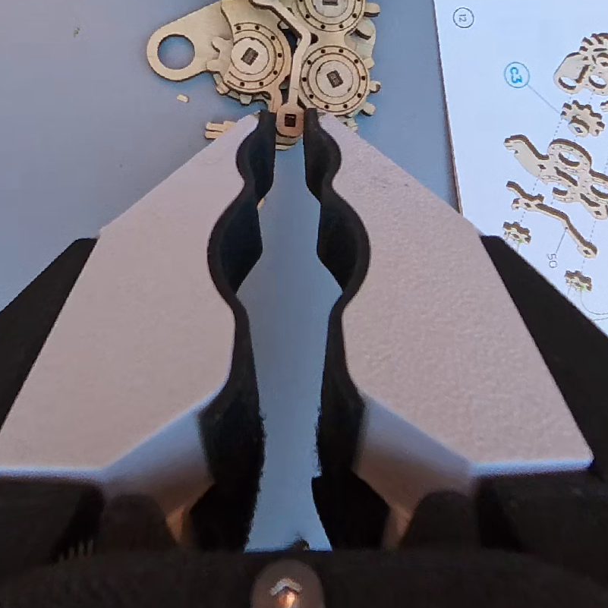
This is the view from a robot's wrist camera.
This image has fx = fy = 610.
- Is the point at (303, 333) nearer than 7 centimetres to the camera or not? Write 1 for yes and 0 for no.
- 0
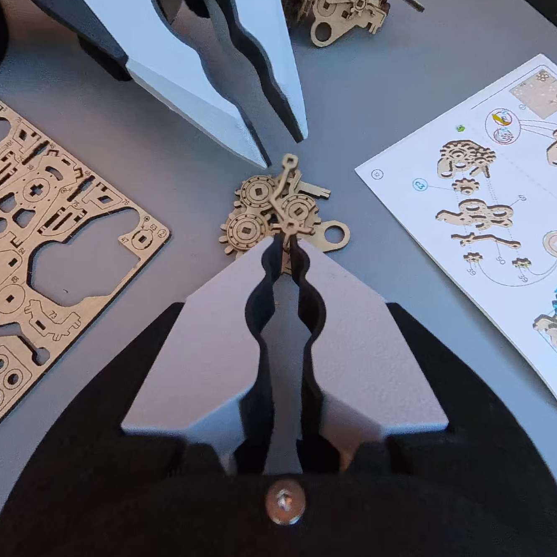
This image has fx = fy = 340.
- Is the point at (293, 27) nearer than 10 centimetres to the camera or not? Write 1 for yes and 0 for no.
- 0
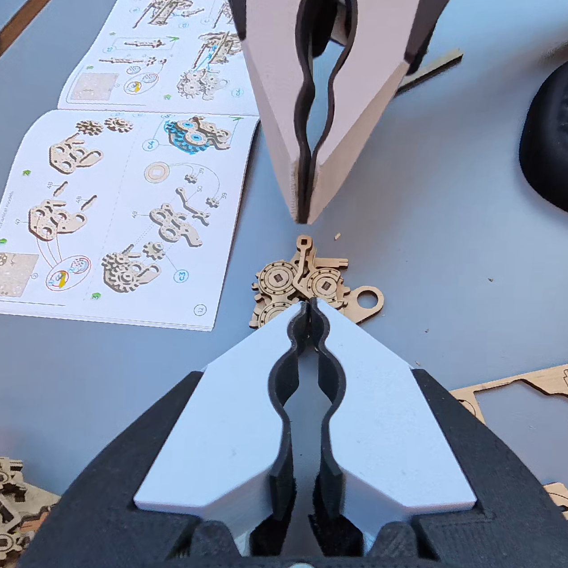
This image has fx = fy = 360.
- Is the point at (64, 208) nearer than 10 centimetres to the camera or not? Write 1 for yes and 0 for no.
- 0
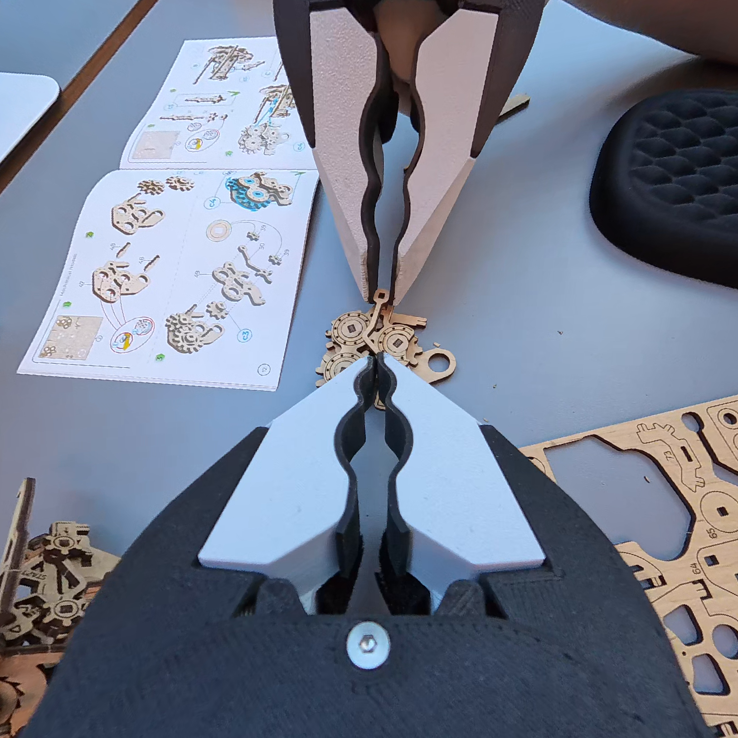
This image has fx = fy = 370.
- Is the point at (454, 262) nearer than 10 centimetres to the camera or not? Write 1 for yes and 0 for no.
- 0
